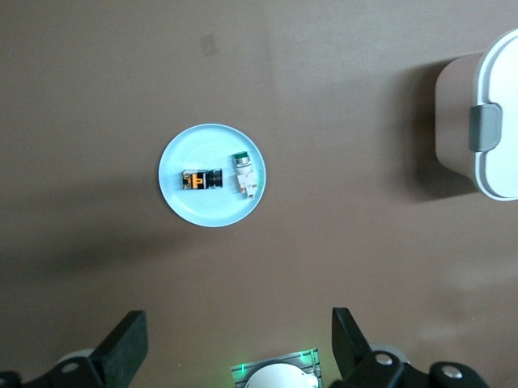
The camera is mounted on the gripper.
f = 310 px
- Can I get the width of the light blue plate? A rough figure will do.
- around 0.19 m
- Need depth of the light blue plate from the camera. A rough figure will do.
- around 0.55 m
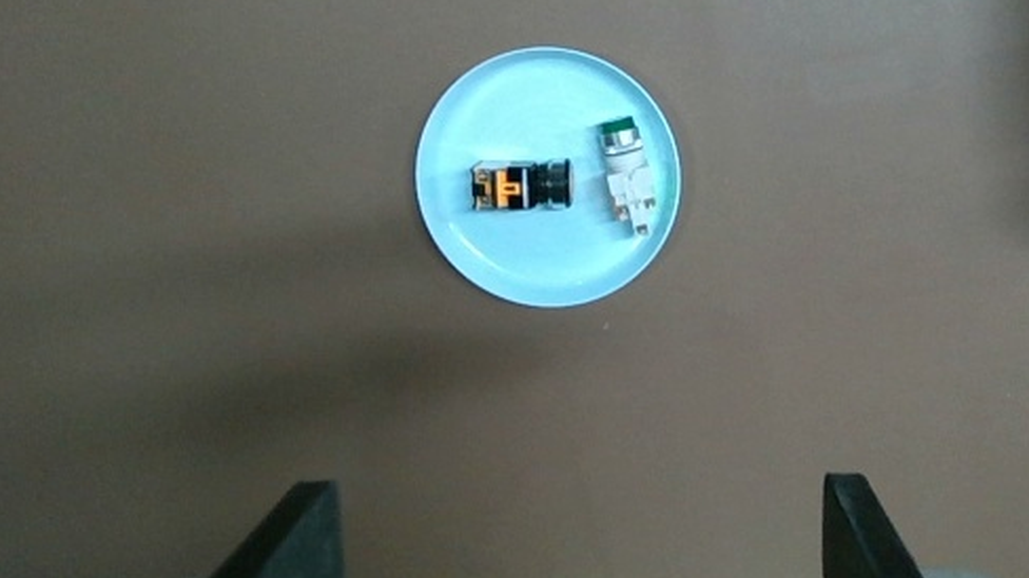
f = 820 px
- Need depth of the light blue plate from the camera. A rough figure will do.
- around 0.58 m
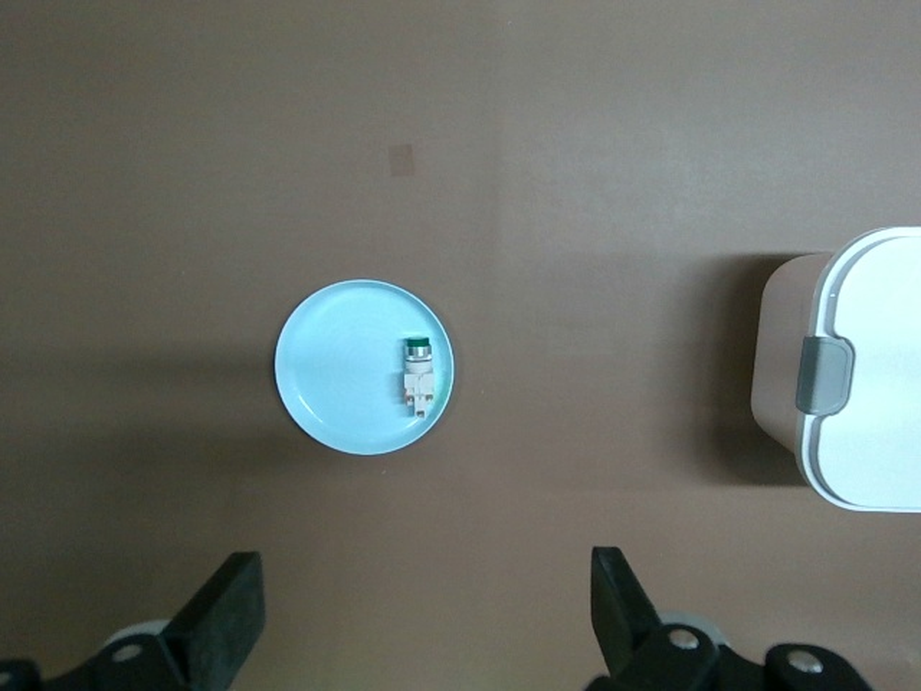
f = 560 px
- Need depth of the light-blue plate from the camera. A rough figure will do.
- around 0.59 m
